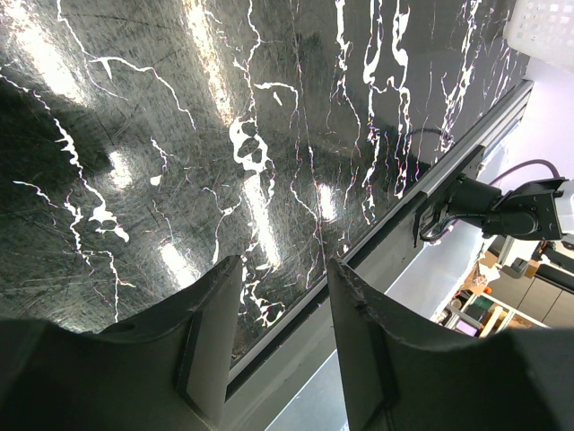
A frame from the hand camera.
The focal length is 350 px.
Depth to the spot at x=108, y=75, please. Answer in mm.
146
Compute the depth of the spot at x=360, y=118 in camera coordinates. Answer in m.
0.292
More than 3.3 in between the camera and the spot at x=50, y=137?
yes
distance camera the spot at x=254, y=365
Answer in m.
0.344
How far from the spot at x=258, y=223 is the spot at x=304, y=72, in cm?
10.7
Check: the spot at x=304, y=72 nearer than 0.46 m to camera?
yes
